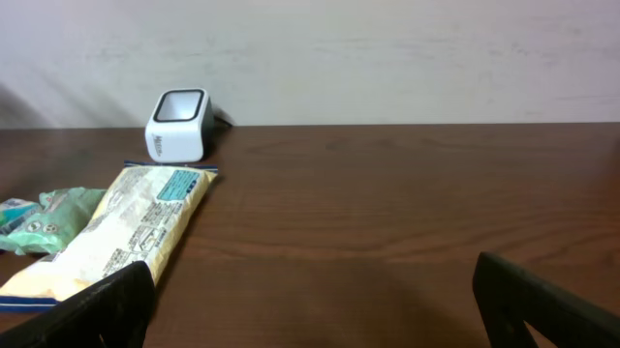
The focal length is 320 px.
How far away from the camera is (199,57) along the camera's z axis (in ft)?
1.82

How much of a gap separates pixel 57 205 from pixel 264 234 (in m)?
0.24

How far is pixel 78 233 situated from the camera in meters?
0.35

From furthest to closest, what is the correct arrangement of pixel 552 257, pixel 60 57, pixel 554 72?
pixel 60 57, pixel 554 72, pixel 552 257

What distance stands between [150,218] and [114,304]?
0.945 ft

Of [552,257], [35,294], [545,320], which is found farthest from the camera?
[552,257]

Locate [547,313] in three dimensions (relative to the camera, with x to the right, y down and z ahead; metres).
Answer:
(0.051, 0.030, 0.066)

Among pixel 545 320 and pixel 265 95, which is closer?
pixel 545 320

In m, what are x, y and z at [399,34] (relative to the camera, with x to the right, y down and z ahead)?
(0.153, -0.229, 0.516)

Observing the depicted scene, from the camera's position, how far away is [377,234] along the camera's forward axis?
0.35 meters

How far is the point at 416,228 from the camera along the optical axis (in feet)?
1.15

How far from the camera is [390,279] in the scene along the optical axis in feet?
0.96

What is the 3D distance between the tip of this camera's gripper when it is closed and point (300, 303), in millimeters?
198

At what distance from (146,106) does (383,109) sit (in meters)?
0.46

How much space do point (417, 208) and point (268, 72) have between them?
35.2 cm

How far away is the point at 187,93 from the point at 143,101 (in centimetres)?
13.7

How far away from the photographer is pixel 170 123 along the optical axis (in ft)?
1.58

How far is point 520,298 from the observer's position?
74 mm

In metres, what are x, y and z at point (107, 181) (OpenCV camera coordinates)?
(-0.298, 0.013, 0.465)

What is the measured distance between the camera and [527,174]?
1.425 ft

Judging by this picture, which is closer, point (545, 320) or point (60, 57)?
point (545, 320)

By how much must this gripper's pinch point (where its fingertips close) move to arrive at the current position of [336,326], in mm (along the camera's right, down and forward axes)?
(24, 91, 161)

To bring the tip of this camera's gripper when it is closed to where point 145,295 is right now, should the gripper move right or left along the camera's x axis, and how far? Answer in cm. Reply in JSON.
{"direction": "left", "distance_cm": 4.6}

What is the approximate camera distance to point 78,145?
1.891 feet

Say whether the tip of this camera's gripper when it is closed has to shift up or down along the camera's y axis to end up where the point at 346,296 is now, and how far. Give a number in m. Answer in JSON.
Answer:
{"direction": "down", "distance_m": 0.076}

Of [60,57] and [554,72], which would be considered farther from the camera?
[60,57]

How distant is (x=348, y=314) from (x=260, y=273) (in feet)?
0.31
